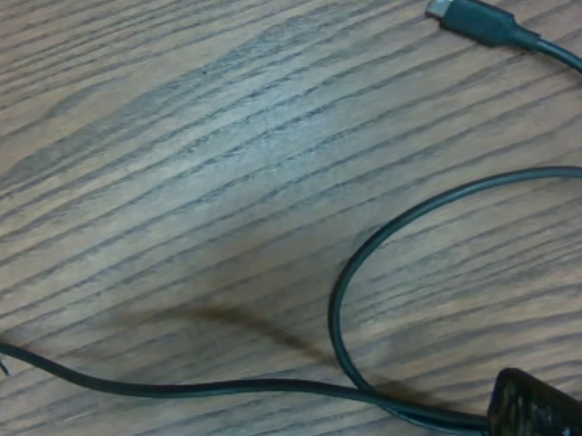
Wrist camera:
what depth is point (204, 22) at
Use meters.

About 0.191 meters.

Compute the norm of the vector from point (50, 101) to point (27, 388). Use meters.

About 0.111 meters.

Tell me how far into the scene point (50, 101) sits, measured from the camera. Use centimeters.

About 18.7 centimeters.

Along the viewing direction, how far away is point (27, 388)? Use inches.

About 7.3 inches.

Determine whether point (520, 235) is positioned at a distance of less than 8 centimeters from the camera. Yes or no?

No.

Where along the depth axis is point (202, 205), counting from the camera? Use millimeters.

About 189 millimeters.

